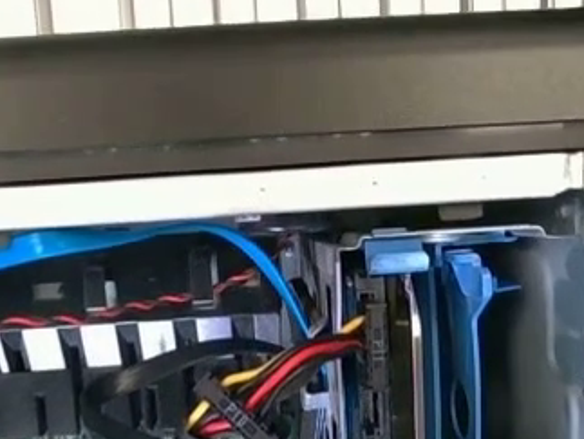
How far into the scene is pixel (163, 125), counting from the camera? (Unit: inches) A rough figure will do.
7 inches
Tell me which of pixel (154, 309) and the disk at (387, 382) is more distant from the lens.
pixel (154, 309)
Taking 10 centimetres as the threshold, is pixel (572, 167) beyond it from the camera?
yep
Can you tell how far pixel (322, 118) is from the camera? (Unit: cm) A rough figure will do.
18 centimetres
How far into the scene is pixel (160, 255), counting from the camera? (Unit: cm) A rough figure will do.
25 centimetres
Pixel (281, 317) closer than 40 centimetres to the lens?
yep
